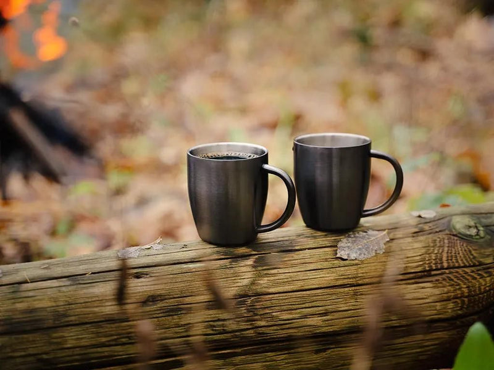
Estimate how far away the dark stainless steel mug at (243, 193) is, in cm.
102.8
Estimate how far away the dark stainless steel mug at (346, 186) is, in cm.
106.0
